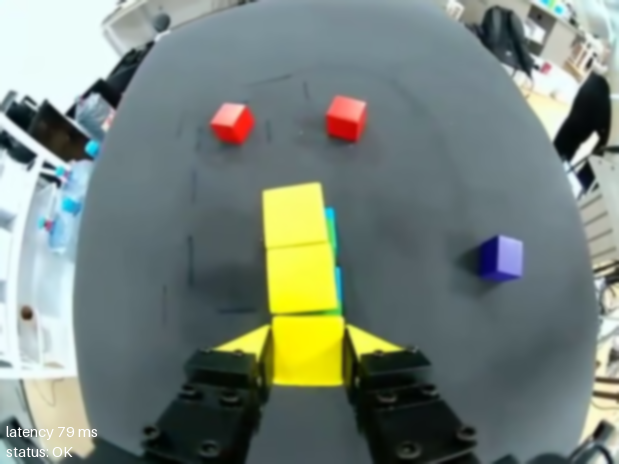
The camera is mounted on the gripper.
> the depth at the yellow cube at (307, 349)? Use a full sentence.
The yellow cube at (307, 349) has a depth from the camera of 10.5 centimeters.
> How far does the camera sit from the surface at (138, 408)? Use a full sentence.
In this image, the depth of the surface at (138, 408) is roughly 17.2 centimeters.
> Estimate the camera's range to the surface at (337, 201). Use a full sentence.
Seen from the camera, the surface at (337, 201) lies at a depth of 21.7 centimeters.
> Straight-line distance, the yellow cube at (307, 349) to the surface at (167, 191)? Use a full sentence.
The distance separating the yellow cube at (307, 349) and the surface at (167, 191) is roughly 22.9 centimeters.
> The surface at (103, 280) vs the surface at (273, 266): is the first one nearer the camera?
no
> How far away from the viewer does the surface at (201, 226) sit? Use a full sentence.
In this image, the depth of the surface at (201, 226) is roughly 22.5 centimeters.
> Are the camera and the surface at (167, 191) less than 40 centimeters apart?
yes
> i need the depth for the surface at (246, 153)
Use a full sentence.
From the look of it, the surface at (246, 153) is 24.4 centimeters from the camera.
